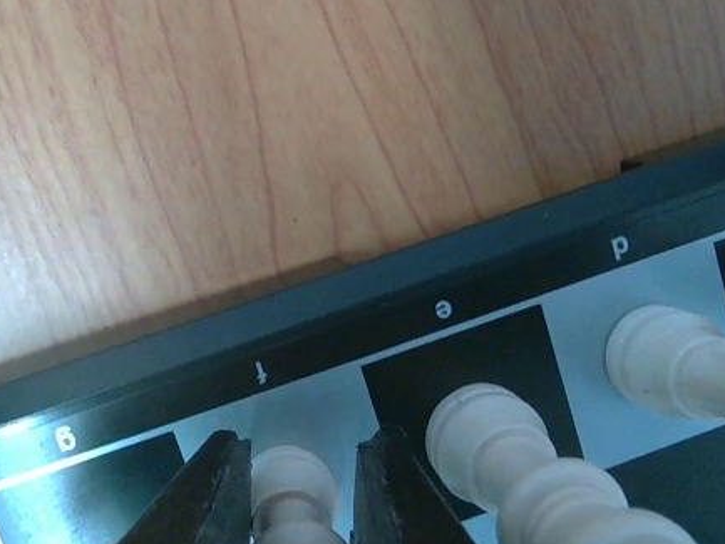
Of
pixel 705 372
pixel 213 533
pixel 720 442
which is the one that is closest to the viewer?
pixel 213 533

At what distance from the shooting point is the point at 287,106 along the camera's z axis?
11.5 cm

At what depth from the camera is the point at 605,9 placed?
124mm

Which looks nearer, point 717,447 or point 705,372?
point 705,372

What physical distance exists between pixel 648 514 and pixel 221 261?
7.6 cm

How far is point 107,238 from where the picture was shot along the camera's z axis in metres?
0.113

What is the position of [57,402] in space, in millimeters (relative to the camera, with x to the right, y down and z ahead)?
(-48, 21, 100)

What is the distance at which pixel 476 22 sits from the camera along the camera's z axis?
11.9cm

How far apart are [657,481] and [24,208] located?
120 millimetres

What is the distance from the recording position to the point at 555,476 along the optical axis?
0.082 meters

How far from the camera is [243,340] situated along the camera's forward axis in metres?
0.104

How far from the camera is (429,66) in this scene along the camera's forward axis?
0.119m

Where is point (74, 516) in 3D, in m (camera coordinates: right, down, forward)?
(-0.046, 0.039, 0.103)

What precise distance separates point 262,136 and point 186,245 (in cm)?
2.4

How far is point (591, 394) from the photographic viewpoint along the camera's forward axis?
0.378ft

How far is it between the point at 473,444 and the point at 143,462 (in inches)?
2.02

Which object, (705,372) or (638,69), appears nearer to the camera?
(705,372)

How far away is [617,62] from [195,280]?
8.8 centimetres

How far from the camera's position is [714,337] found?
0.102m

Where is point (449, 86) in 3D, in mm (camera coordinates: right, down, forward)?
(16, -34, 120)

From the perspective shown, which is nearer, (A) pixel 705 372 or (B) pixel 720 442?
(A) pixel 705 372

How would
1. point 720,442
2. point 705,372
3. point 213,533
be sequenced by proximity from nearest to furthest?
point 213,533
point 705,372
point 720,442
